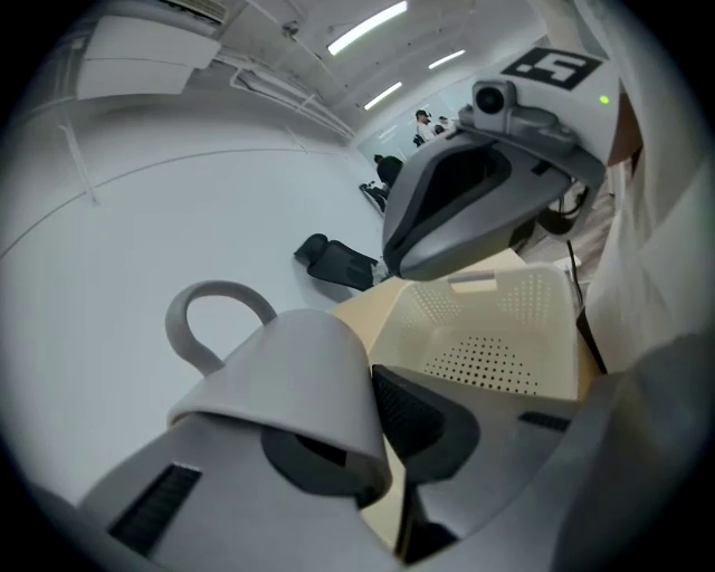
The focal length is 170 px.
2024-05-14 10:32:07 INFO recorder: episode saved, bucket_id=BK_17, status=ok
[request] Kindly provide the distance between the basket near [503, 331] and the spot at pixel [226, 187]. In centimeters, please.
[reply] 146
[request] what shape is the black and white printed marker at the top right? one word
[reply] square
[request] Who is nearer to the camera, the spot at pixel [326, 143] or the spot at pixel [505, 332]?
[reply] spot at pixel [505, 332]
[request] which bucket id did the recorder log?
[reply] The logged bucket id is BK_17.
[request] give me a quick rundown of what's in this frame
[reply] A gripper in the foreground is holding a light-colored mug, with a second gripper carrying a small camera and a square marker at the upper right. A perforated cream basket sits on a table below it. Behind that is a white-walled room with a dark office chair and a few people in the distance.
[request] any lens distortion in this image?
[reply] Yes, strong fisheye with dark corners
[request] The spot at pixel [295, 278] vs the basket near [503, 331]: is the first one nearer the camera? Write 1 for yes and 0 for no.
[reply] 0
